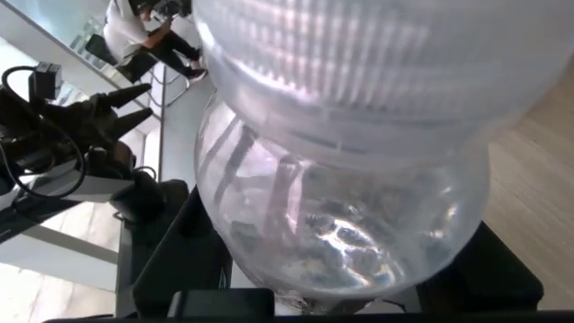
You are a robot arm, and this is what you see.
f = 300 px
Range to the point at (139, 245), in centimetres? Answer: 55.4 cm
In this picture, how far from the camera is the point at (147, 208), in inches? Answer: 22.3 in
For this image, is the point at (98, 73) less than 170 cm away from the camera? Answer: nope
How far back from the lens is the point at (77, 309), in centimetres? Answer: 234.3 cm
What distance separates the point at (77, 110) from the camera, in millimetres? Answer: 446 mm
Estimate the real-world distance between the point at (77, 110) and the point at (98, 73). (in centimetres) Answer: 277.8 cm
